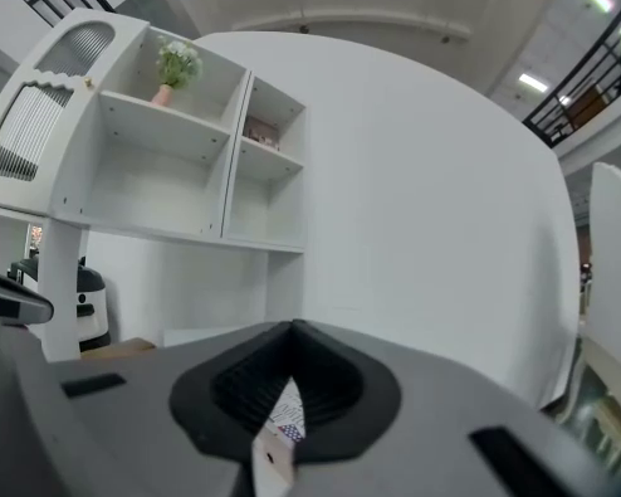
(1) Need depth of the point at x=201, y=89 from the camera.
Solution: Estimated at 0.531m.
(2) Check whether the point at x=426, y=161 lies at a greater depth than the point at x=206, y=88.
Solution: yes
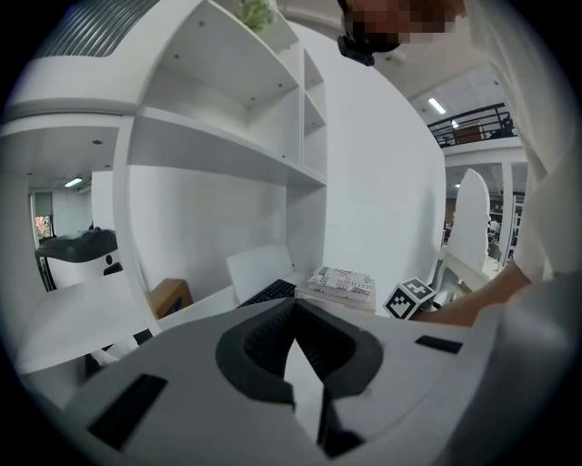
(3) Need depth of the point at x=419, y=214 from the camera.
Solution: Estimated at 1.072m.
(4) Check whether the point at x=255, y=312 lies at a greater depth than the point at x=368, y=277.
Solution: no
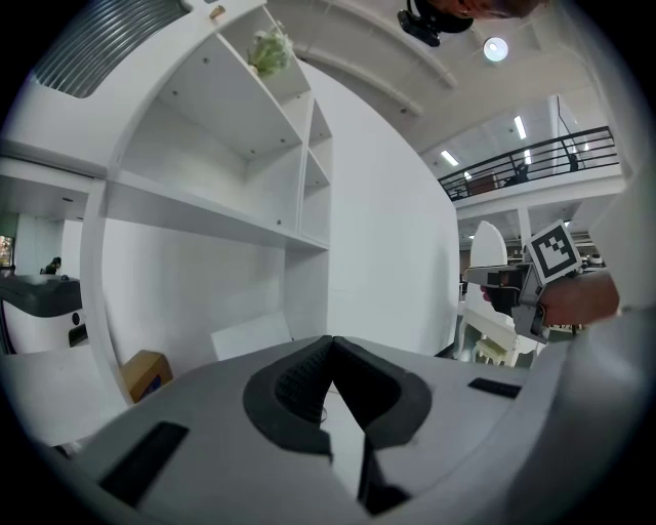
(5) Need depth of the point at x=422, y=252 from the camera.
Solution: Estimated at 1.317m.
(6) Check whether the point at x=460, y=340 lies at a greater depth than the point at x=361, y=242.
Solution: yes
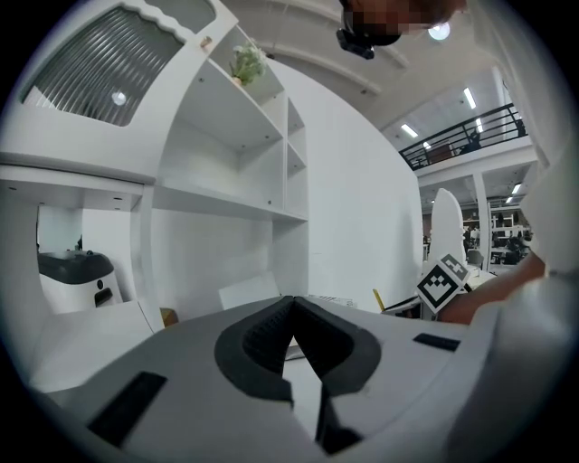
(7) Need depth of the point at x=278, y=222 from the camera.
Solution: Estimated at 0.843m.
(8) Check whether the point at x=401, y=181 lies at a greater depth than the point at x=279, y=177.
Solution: yes
